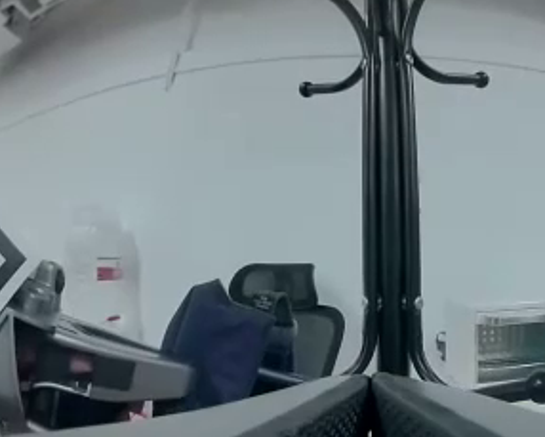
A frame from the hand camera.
Of the spot at column 235, row 289 and the spot at column 109, row 302, which has the smaller depth? Return JSON.
Answer: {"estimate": "spot at column 235, row 289"}
The spot at column 101, row 231 and the spot at column 235, row 289: distance? [feet] A rough figure will do. Return JSON.
Answer: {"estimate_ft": 2}
Range to the spot at column 345, row 134? [feet] A rough figure will do. Return JSON.
Answer: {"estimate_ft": 4}
Does the spot at column 307, row 170 fall at a range of less than 7 feet from the camera? Return JSON.
Answer: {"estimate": true}
